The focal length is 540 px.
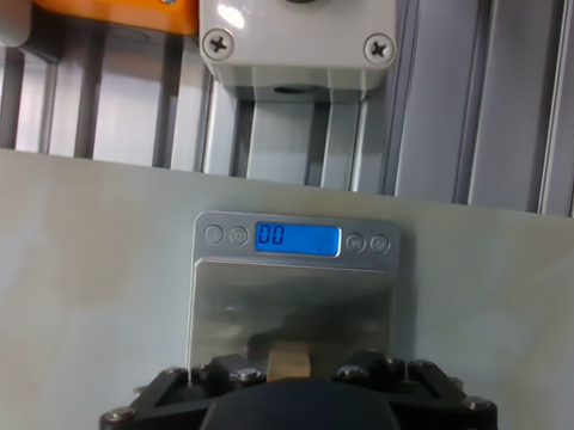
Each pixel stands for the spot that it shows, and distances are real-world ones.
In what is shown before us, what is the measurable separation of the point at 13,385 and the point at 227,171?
154 millimetres

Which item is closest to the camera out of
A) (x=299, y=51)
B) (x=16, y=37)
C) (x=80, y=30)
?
(x=299, y=51)

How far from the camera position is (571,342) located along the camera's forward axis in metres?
0.282

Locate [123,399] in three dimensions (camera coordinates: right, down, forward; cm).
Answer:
(-8.4, 9.5, 28.3)

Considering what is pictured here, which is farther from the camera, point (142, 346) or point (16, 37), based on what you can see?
point (142, 346)

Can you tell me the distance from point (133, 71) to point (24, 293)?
0.126m

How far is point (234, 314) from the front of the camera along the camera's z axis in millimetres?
268

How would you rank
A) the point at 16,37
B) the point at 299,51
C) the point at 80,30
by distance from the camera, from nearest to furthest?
the point at 299,51 < the point at 16,37 < the point at 80,30

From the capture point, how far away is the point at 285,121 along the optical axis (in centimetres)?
28.0

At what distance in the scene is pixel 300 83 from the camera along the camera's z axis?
8.95 inches

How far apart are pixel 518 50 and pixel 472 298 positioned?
5.18 inches

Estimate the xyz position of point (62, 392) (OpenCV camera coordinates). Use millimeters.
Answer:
(-114, 91, 283)

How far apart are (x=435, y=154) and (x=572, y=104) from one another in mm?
76

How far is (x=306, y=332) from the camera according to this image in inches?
10.59

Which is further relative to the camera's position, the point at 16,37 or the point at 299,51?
the point at 16,37

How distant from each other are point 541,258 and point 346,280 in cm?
10.5

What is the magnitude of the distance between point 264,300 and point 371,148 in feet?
0.313

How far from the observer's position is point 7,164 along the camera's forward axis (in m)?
0.279

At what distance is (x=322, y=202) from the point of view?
0.278m

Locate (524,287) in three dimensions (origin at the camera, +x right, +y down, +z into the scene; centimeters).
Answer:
(12.5, 3.8, 28.0)

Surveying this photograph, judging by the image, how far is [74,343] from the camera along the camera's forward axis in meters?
0.282

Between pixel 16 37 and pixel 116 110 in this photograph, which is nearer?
pixel 16 37

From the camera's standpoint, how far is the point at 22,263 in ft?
0.923
